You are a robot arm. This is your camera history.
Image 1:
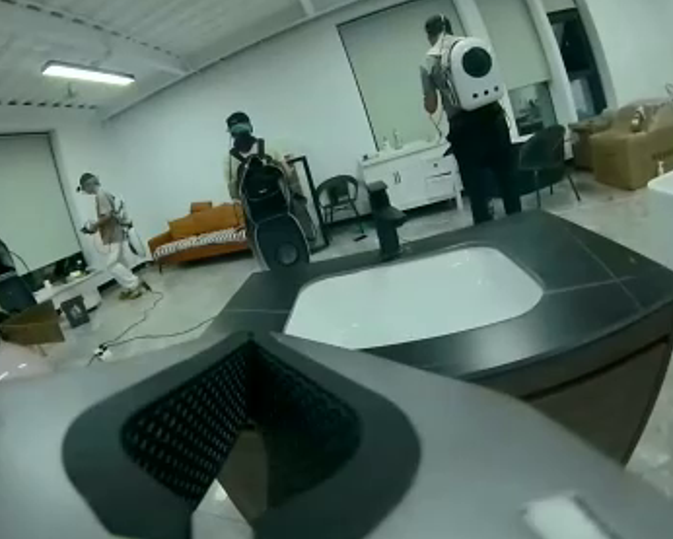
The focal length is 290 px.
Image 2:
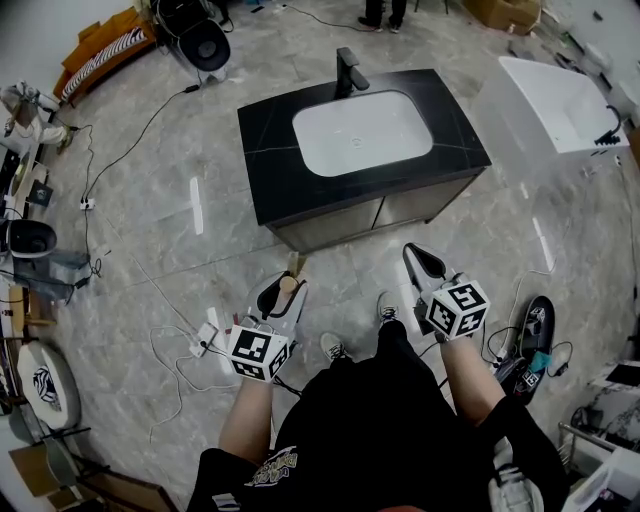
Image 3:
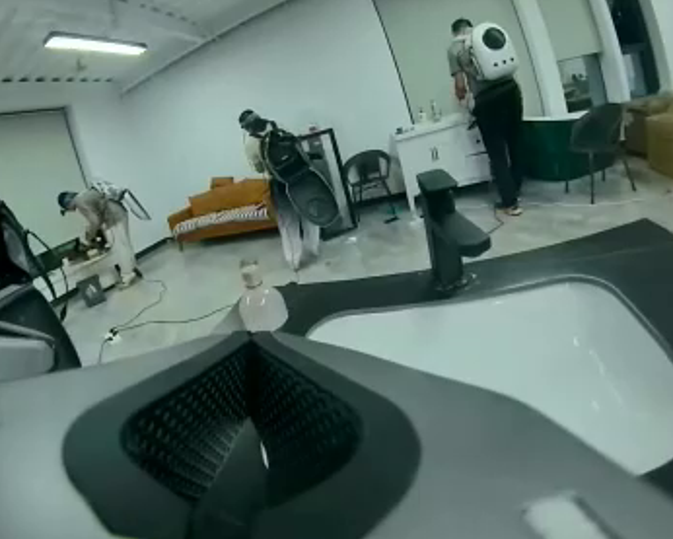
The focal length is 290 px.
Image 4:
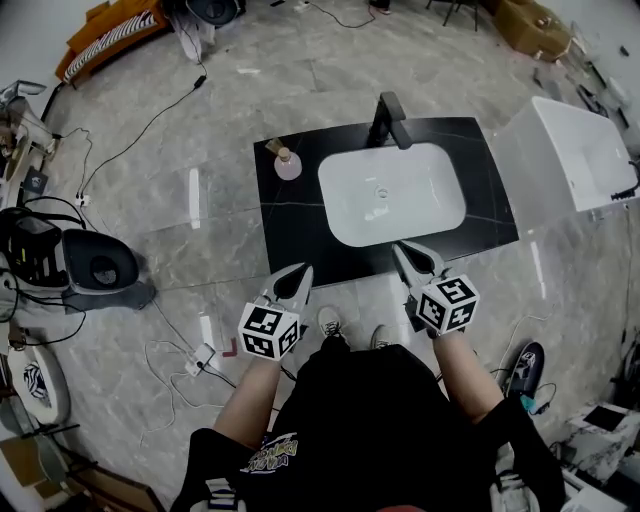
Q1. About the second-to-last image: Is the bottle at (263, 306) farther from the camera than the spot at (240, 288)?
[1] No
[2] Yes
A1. [1] No

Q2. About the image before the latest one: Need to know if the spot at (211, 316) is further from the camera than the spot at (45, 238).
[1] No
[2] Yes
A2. [1] No

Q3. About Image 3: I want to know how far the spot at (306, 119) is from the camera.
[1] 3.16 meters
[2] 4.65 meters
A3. [1] 3.16 meters

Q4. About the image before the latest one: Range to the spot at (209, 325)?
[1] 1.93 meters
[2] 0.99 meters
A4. [1] 1.93 meters

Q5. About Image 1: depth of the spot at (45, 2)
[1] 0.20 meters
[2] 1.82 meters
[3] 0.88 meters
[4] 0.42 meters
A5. [3] 0.88 meters

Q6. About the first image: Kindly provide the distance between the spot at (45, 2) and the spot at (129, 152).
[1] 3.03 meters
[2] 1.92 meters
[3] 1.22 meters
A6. [1] 3.03 meters

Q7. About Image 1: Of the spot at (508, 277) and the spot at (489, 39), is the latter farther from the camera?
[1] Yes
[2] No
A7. [1] Yes

